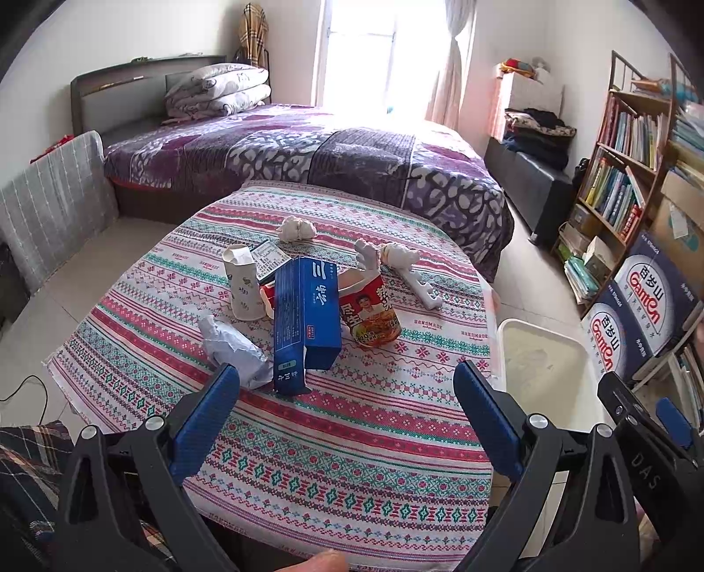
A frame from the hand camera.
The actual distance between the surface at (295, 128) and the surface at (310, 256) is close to 73.1 centimetres.
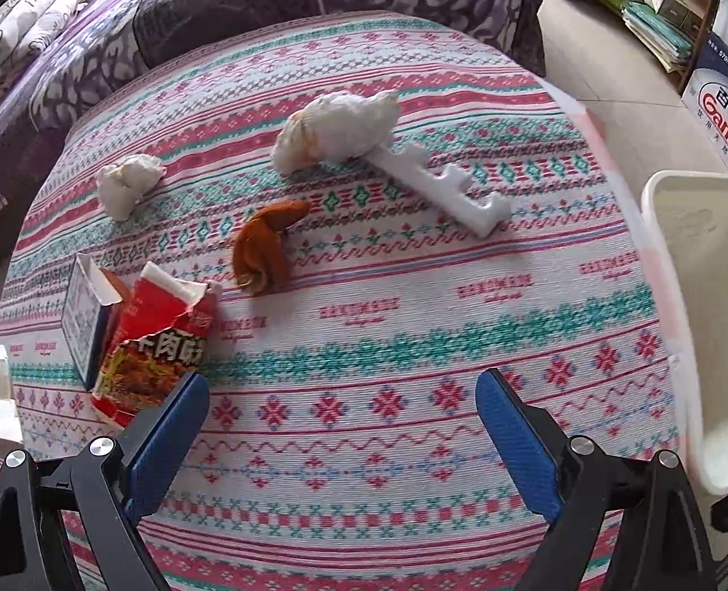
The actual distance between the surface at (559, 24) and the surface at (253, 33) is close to 84.8 centimetres.
